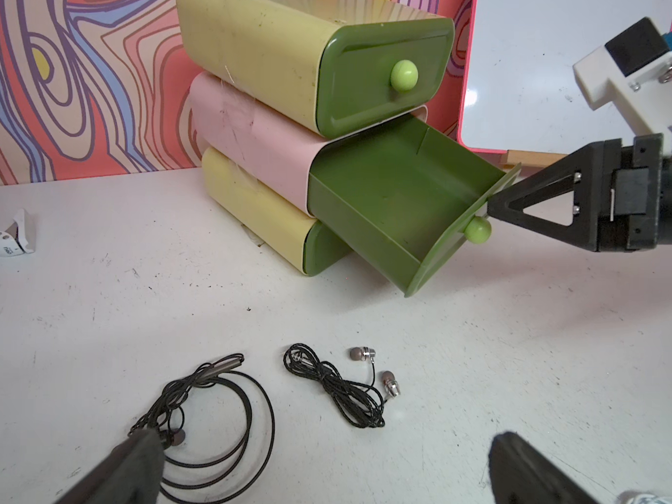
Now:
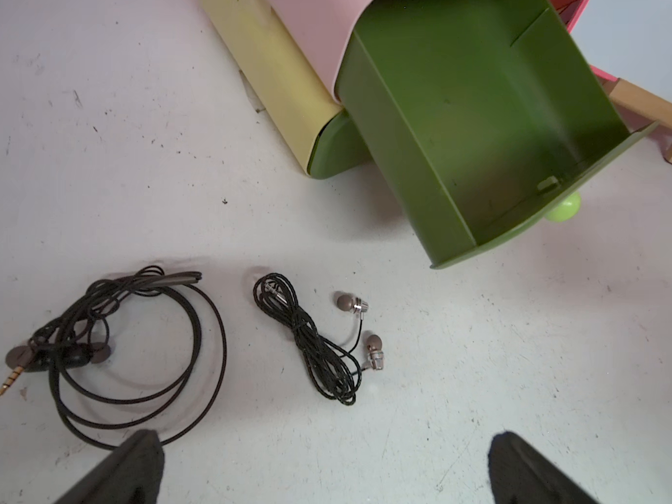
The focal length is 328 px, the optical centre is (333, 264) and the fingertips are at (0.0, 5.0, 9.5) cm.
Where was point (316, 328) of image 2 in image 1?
[339, 374]
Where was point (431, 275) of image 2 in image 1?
[419, 318]
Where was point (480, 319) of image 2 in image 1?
[470, 340]
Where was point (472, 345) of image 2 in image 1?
[470, 361]
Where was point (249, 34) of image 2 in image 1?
[246, 199]
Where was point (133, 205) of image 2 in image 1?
[184, 329]
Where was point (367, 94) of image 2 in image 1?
[328, 205]
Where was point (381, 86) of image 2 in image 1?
[334, 196]
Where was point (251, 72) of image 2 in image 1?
[251, 222]
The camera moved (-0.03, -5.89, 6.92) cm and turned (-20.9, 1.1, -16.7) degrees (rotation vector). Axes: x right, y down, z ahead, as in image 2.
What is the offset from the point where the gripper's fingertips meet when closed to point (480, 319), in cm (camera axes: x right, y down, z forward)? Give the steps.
Same point in image 1: (470, 340)
Lens distortion: small
With the camera's turn undone = (470, 340) rotated by (20.9, -1.1, 16.7) degrees = (449, 254)
Shift in y = 254 - 319 = -65 px
Pixels from centre = 254 - 264 = -10 px
Depth = (focal length * move down - pixels from centre * move ahead) / shift = (328 * (-5.89) - (-10) * 6.92) / (-65) = (-1931.92 - (-69.2)) / (-65) = -1862.72 / (-65) = 28.7 cm
Right of the camera ≈ 12.8 cm
Down from the camera ≈ 4.5 cm
From the fingertips = (right, down, depth) - fingertips = (12.8, 4.5, 28.7) - (0.0, 5.0, 9.5) = (12.8, -0.5, 19.2) cm
Is that point where the fingertips would close? no
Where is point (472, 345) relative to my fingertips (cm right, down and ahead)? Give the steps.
Same point in image 1: (470, 361)
Lens distortion: small
With the camera's turn undone = (470, 361) rotated by (20.9, -1.1, 16.7) degrees = (440, 272)
Shift in y = 272 - 345 = -73 px
Pixels from centre = 272 - 264 = 8 px
Depth = (focal length * move down - pixels from centre * move ahead) / shift = (328 * (-5.89) - 8 * 6.92) / (-73) = (-1931.92 - 55.36) / (-73) = -1987.28 / (-73) = 27.2 cm
Right of the camera ≈ 11.5 cm
Down from the camera ≈ 6.3 cm
From the fingertips = (right, down, depth) - fingertips = (11.5, 6.3, 27.2) - (0.0, 5.0, 9.5) = (11.5, 1.3, 17.7) cm
Is that point where the fingertips would close? no
